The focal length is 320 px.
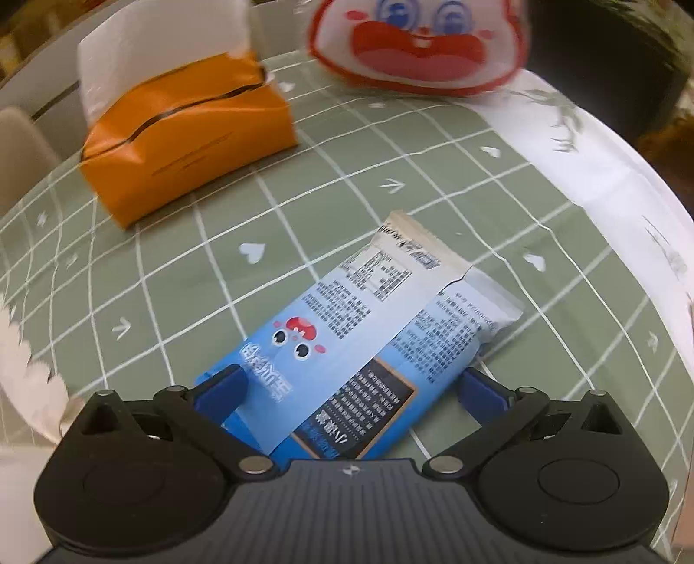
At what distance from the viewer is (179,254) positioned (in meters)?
0.19

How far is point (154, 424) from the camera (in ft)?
0.24

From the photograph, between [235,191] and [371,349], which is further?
[235,191]

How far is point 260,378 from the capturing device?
128 mm

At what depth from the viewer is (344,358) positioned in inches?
4.97

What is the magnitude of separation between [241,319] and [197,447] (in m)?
0.11

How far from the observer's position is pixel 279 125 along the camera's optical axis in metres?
0.21

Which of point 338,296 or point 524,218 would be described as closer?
point 338,296

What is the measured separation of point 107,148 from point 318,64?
19.7cm

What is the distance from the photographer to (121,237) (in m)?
0.20

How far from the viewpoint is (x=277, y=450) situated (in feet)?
0.38

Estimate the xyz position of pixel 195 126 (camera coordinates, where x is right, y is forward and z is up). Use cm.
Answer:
(-10.3, 17.6, 11.0)

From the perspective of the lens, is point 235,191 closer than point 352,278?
No

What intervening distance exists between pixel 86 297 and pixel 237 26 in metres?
0.22

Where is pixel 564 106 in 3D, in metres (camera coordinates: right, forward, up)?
(0.237, 0.259, 0.208)

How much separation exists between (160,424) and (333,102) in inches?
11.15

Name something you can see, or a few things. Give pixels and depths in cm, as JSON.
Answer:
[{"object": "red-and-white cartoon-face bag", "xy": [417, 48], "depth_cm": 21.6}, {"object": "blue snack packet", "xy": [369, 330], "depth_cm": 13.0}, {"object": "orange tissue box", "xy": [187, 130], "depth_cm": 17.5}]

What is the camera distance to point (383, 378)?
0.12 meters
